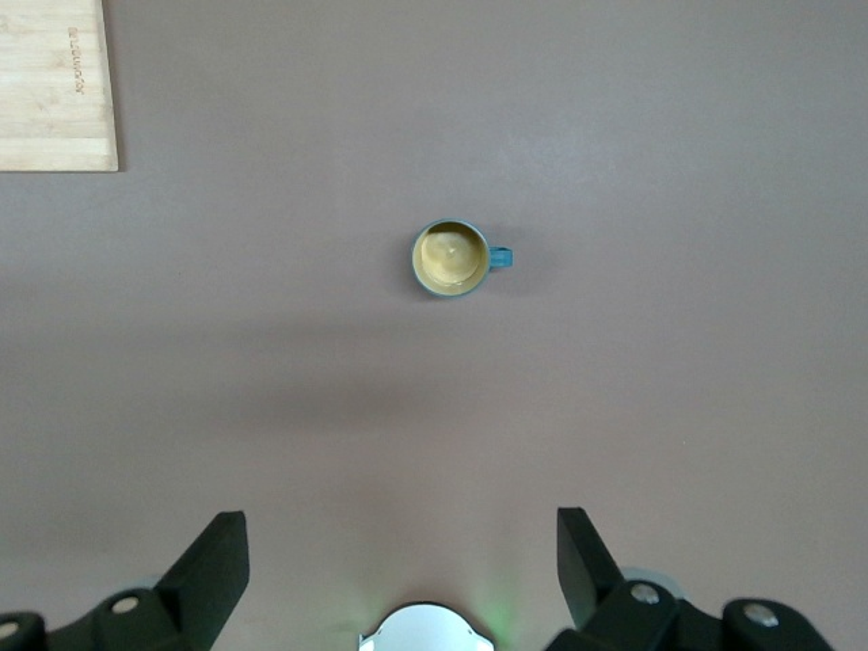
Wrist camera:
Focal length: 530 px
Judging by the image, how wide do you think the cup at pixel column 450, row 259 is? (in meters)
Approximately 0.090 m.
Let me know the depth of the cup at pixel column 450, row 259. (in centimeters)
About 61.9 cm.
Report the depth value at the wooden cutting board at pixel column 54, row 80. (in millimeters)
Approximately 599 mm.
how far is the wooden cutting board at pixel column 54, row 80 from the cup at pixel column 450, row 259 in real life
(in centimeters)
Approximately 50.1 cm.
